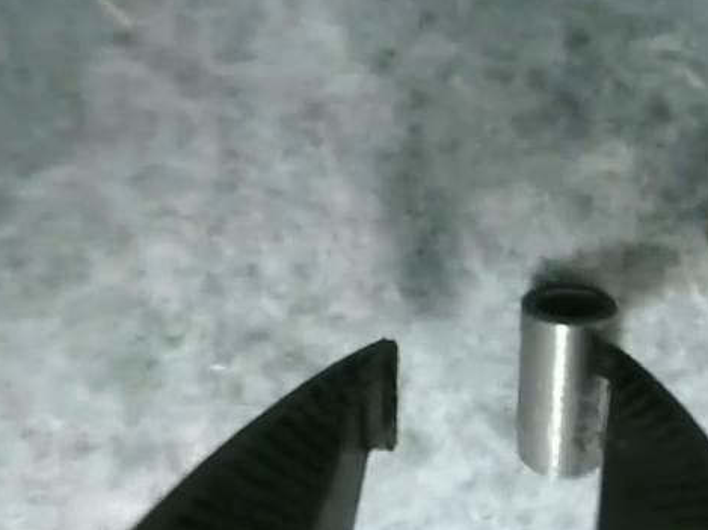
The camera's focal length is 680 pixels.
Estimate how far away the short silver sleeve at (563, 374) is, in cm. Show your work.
True size ≈ 3.7 cm
Endpoints: (556, 478), (571, 284)
Size in the image = √((571 − 556)² + (478 − 284)²) = 195 px
Depth = focal length × true size ÷ size in the image = 680 × 3.7 ÷ 195 = 12.9 cm
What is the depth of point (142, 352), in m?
0.130
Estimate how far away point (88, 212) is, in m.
0.119
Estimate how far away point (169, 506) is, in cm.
8.2
